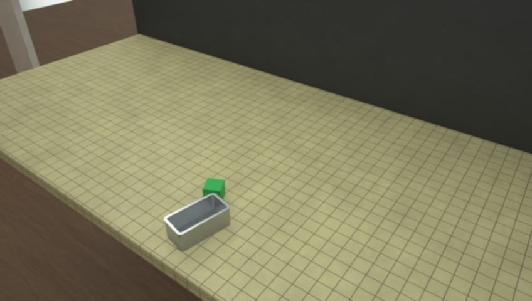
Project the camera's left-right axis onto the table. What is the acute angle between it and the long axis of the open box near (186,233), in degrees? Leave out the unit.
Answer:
41
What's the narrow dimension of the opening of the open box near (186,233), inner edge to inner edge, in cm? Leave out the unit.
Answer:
4
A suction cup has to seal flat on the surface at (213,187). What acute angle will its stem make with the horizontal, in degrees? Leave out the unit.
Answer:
88
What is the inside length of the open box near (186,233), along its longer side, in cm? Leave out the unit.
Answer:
9
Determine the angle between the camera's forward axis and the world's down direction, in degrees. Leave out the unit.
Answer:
56
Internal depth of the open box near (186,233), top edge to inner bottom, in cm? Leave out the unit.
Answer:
3
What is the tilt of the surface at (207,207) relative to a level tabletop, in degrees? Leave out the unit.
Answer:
90
